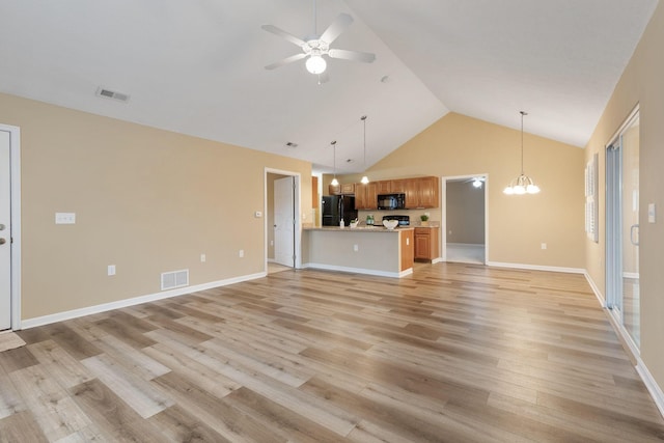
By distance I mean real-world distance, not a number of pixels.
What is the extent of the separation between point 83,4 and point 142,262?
9.78 feet

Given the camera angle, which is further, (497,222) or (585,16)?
(497,222)

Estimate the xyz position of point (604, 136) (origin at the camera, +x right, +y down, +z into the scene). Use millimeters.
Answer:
(3312, -1035, 3791)

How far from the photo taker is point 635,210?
2623 mm

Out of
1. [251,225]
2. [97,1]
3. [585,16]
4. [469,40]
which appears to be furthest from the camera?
[251,225]

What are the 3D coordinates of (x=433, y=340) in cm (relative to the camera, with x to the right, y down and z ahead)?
(94, 111, 290)

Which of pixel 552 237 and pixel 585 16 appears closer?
pixel 585 16

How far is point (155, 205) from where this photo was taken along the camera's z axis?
174 inches

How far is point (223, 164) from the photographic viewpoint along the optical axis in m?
5.31

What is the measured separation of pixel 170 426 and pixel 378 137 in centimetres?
663

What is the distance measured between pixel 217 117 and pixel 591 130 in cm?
566

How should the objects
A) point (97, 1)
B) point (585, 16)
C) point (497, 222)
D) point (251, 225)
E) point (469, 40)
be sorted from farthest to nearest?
point (497, 222)
point (251, 225)
point (469, 40)
point (97, 1)
point (585, 16)

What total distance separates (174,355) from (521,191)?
608cm

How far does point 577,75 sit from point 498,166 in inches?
158

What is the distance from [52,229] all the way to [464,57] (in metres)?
5.17

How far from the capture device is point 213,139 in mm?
5121

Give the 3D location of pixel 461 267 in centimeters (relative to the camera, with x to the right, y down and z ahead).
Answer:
(287, 102, 694)

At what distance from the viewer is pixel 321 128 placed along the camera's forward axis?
5.93 meters

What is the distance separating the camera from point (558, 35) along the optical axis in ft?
8.32

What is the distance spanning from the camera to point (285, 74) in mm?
4164

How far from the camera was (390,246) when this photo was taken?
5973 millimetres

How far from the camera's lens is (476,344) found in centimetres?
281

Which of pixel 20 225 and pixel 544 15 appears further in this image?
pixel 20 225
